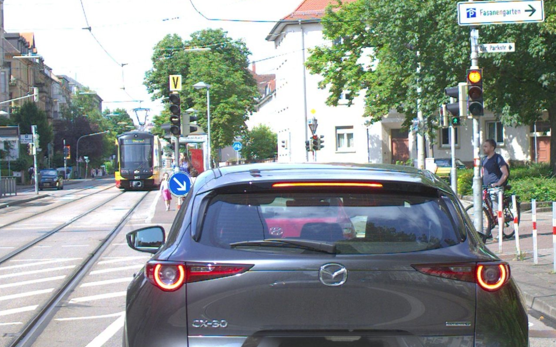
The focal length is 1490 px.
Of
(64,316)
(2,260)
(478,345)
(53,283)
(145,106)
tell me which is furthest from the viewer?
(145,106)

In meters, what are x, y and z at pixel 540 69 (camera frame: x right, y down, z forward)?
(8.33, -3.29, 47.28)

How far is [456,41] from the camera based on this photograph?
45.1 m

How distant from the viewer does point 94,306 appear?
15902mm

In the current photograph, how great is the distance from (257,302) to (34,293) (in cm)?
1176

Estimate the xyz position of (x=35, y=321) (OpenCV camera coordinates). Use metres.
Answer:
(-2.32, 1.42, 14.32)

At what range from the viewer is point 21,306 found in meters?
16.0

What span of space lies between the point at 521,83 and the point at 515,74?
69.8 inches

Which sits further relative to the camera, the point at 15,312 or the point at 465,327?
the point at 15,312

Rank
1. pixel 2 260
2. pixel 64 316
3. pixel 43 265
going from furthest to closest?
pixel 2 260 > pixel 43 265 > pixel 64 316

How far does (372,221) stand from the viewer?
8.23 meters

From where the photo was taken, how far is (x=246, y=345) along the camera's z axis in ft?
19.8

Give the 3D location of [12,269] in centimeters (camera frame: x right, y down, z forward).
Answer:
(-383, 138, 2157)

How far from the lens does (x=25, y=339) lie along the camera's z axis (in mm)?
13009

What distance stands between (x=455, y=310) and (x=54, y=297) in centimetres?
1132

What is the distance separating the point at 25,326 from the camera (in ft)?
45.9

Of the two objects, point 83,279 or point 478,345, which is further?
point 83,279

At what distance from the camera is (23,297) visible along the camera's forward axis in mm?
17065

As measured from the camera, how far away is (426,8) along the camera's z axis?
45.2 m

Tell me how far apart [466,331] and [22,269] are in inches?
632

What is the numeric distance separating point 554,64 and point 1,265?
81.1 ft

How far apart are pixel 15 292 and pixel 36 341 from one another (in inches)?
193

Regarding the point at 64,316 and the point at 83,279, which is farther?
the point at 83,279
